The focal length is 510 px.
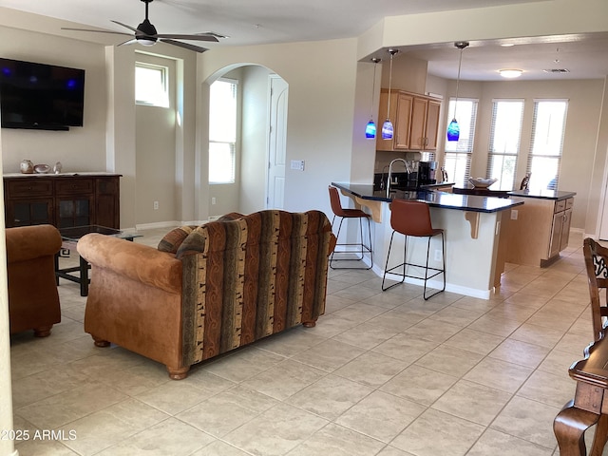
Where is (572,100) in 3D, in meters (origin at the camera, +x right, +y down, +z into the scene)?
(4.96, -2.36, 9.37)

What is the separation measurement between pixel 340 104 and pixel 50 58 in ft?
12.3

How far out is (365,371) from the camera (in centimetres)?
327

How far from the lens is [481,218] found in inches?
197

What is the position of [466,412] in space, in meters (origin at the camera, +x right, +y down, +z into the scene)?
(0.90, 1.02, 2.80)

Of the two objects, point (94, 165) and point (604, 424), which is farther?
point (94, 165)

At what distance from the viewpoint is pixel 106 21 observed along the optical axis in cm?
639

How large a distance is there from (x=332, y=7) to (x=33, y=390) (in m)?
4.30

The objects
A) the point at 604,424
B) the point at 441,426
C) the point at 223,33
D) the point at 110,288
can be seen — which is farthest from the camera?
the point at 223,33

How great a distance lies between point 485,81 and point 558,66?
237 centimetres

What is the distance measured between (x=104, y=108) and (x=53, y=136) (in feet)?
2.72

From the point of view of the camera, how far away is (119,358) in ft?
10.8

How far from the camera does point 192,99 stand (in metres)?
8.19

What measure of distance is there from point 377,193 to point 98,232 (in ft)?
9.82

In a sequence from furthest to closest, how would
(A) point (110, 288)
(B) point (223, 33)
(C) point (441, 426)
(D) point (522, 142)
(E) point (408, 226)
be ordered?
1. (D) point (522, 142)
2. (B) point (223, 33)
3. (E) point (408, 226)
4. (A) point (110, 288)
5. (C) point (441, 426)

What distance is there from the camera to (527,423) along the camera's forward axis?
272cm

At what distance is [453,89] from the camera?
1050 centimetres

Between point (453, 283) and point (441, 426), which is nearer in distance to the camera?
point (441, 426)

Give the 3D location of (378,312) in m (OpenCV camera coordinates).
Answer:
(0.66, 0.75, 4.49)

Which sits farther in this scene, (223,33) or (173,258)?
(223,33)

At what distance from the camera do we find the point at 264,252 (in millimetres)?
3354

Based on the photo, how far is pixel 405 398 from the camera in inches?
116

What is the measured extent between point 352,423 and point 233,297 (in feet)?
3.48
